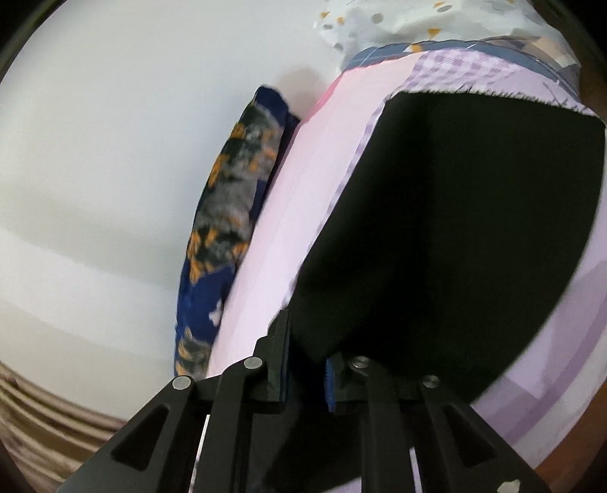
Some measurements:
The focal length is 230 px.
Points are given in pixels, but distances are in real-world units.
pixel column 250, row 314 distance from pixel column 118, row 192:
493 millimetres
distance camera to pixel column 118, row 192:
464 millimetres
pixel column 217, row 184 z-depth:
439 millimetres
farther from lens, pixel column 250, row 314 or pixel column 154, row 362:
pixel column 154, row 362
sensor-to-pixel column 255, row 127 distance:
406 millimetres
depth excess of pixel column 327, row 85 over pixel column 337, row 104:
169 millimetres
